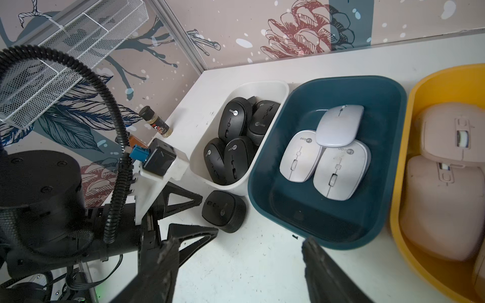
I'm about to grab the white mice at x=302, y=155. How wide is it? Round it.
6 cm
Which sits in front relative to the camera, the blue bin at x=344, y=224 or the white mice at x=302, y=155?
the blue bin
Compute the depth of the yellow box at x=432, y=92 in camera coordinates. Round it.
22 cm
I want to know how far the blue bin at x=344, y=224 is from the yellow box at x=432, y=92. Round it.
20 cm
